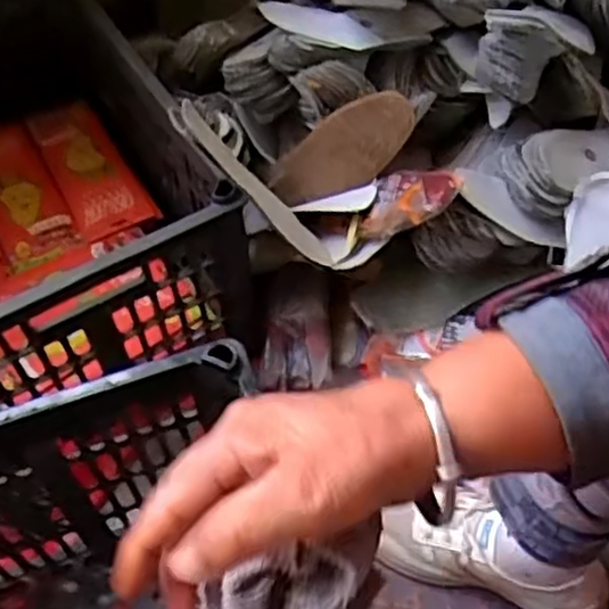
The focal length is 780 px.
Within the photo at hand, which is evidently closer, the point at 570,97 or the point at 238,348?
the point at 238,348

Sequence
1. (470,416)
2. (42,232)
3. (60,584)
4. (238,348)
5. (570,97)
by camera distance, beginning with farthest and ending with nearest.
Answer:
(42,232), (570,97), (60,584), (238,348), (470,416)

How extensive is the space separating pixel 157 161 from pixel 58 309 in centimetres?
28.0

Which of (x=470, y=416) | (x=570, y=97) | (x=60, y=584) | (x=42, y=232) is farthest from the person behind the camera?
(x=42, y=232)

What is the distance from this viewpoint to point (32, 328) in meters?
0.726

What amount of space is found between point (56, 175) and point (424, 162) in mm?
484

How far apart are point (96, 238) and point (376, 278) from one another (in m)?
0.367

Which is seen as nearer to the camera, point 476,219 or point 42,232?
point 476,219

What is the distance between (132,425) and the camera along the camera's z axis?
0.671m

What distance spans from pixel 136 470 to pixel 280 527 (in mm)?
465

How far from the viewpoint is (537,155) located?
79.3 cm

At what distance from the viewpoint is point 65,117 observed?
3.642 feet

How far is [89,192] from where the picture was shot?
1012mm

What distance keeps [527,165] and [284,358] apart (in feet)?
1.077

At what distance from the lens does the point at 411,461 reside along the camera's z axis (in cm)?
30.4

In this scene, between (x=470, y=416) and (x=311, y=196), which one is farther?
(x=311, y=196)

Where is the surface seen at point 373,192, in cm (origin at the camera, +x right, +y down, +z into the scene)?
(7.5, -12.0, 82.6)

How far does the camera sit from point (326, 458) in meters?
0.294

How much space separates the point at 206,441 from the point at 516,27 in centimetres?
56.5

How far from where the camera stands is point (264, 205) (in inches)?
30.04

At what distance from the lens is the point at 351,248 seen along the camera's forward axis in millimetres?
834

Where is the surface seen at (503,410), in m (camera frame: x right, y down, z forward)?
(0.079, 0.041, 0.311)

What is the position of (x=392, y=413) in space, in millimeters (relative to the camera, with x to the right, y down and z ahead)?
(35, 42, 308)
